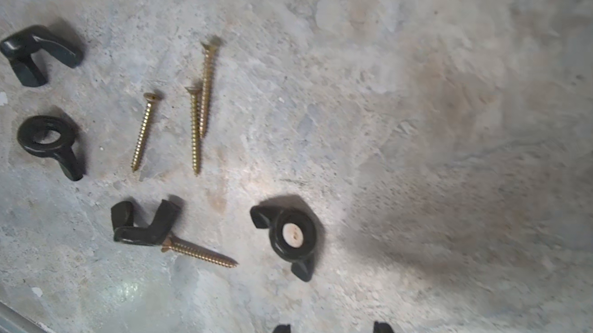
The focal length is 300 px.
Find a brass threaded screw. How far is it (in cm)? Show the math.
Position in the image: (192, 89)
Opposite edges: (193, 87), (199, 164)
Span in the image = sqrt((199 - 193)^2 + (164 - 87)^2) = 77 px
Actual span: about 3.3 cm
Depth = focal length * actual span / span in the image = 300 * 3.3 / 77 = 12.9 cm
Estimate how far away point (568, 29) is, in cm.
10.1
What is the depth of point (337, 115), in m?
0.12
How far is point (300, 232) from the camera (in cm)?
13.8
